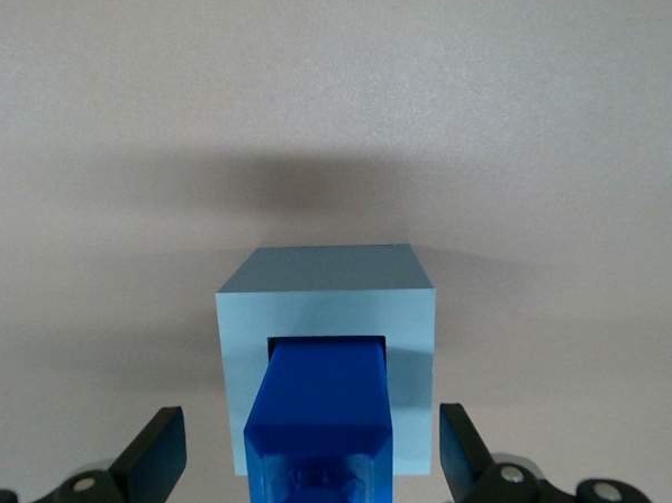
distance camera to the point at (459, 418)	4.8 inches
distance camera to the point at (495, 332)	10.1 inches
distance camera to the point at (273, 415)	5.2 inches
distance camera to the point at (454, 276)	9.8 inches
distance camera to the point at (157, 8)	8.8 inches
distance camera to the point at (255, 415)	5.2 inches
